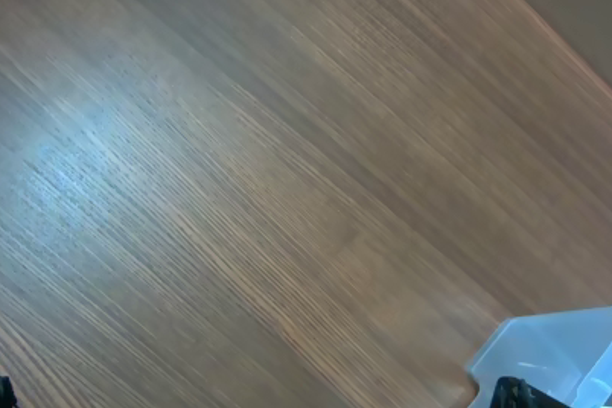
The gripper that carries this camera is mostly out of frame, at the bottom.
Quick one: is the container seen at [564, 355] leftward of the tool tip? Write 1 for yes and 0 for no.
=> 0
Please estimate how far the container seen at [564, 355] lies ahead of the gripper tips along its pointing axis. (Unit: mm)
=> Approx. 212 millimetres
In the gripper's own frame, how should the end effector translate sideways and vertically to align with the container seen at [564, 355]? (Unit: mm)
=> Right by 227 millimetres, then down by 172 millimetres
